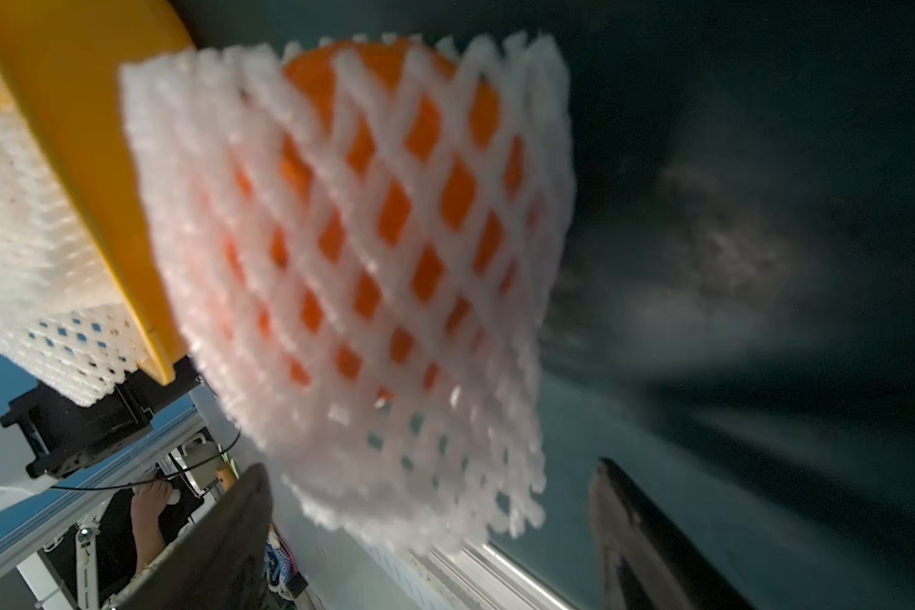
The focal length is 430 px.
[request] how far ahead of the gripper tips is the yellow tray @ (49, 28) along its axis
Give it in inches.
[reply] 3.5
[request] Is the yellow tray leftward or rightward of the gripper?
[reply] left
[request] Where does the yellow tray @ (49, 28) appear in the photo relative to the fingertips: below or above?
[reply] above
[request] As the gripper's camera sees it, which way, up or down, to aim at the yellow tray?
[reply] up
